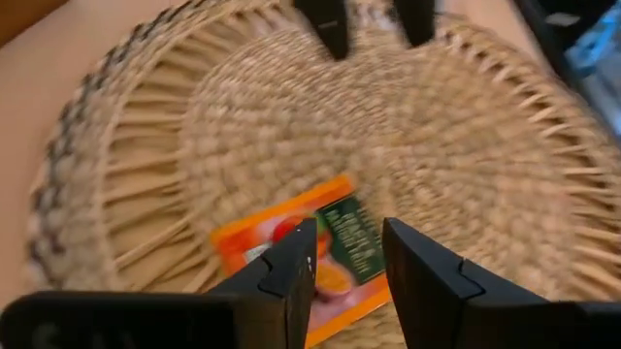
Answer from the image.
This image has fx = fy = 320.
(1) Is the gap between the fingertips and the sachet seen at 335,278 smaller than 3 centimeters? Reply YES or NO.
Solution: NO
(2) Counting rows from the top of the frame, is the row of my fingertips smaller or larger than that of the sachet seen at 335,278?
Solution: smaller
